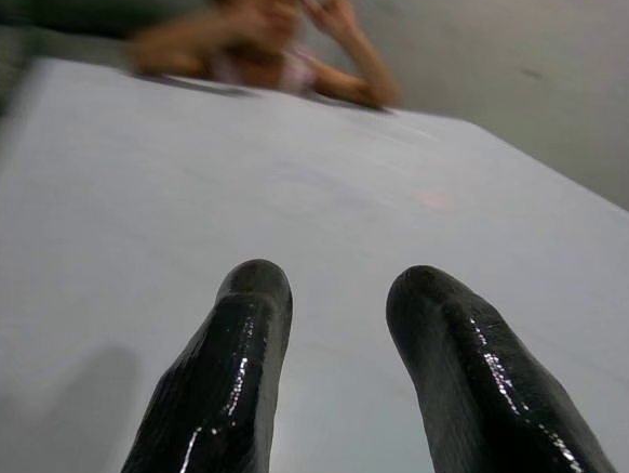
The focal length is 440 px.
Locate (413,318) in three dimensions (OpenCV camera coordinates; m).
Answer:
(0.021, 0.017, 0.091)

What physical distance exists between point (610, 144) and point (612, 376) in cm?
77.6

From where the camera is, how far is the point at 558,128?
96.0 centimetres

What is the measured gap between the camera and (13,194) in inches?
11.67

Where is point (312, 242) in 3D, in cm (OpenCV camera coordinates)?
(-0.1, 0.5, 33.4)

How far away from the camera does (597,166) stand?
2.951ft

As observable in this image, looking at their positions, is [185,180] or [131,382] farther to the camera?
[185,180]

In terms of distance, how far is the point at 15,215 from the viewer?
0.275 m

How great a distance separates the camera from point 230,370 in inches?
2.38

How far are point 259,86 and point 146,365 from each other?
0.673 meters

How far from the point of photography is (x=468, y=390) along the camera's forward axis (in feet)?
0.209

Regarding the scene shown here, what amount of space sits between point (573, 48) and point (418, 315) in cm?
108.4

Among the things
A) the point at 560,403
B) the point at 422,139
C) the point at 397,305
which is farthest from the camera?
the point at 422,139

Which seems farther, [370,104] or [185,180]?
[370,104]

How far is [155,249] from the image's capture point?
10.98 inches

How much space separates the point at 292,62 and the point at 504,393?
0.820m

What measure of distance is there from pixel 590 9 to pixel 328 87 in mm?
582

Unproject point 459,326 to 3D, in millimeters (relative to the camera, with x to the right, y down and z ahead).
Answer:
(24, 15, 73)

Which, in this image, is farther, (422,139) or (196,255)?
(422,139)

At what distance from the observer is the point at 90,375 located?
189 mm

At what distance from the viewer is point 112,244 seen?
27.4 centimetres

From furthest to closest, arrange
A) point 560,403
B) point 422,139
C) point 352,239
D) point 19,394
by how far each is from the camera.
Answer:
point 422,139 > point 352,239 > point 19,394 > point 560,403

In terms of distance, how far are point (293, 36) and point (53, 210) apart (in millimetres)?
612
